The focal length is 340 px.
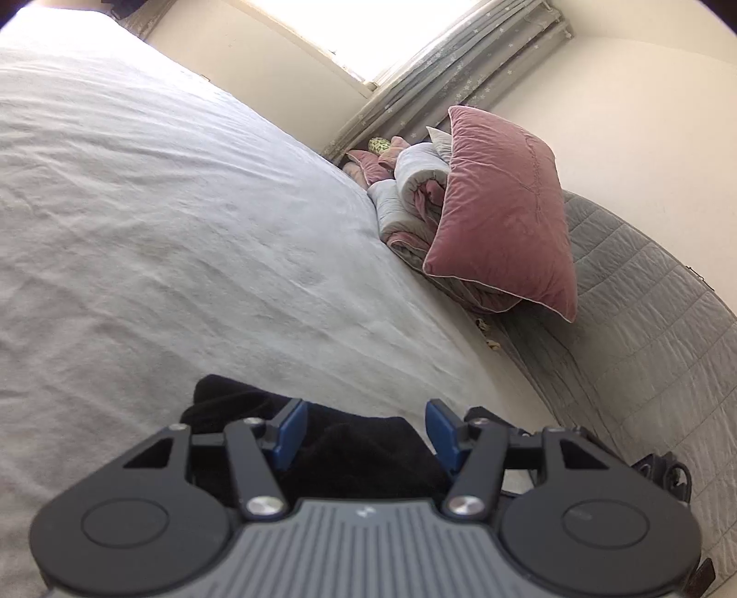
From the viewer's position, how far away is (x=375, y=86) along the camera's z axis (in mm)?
1975

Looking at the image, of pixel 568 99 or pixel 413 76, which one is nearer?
pixel 568 99

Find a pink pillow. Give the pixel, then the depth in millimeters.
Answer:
[501,207], 737 millimeters

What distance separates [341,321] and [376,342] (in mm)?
55

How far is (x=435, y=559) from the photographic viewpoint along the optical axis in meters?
0.047

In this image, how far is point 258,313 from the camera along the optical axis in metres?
0.291

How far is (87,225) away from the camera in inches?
7.51

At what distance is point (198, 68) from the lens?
5.185ft

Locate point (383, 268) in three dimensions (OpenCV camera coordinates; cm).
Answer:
(3.5, -11.1, 68.1)

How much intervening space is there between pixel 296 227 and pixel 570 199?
1235 mm

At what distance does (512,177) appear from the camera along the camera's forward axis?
0.758 metres

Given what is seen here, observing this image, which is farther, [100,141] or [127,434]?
[100,141]

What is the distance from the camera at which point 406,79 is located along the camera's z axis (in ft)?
5.886

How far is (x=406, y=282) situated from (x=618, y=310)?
2.212 ft

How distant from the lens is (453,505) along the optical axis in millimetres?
61

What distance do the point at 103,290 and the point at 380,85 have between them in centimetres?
238.1

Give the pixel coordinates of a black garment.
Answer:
[349,442]

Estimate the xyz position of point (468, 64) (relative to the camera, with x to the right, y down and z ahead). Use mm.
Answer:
(698, -1777, 1785)

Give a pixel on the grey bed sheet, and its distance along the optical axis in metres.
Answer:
(184, 230), 0.283 metres

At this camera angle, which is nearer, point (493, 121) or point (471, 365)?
point (471, 365)
